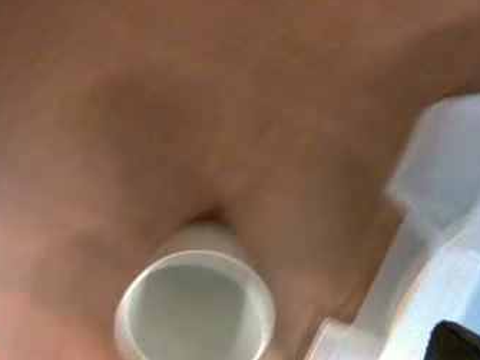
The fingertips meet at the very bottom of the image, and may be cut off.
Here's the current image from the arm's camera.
Tell me how much farther the gripper must advance to line up with the white cup at (195, 307). (Unit: mm) Answer in a sentence.
The white cup at (195, 307) is 165 millimeters ahead.
Is the white cup at (195, 307) on the gripper's right or left side? Answer in a sentence.
I'd say left.
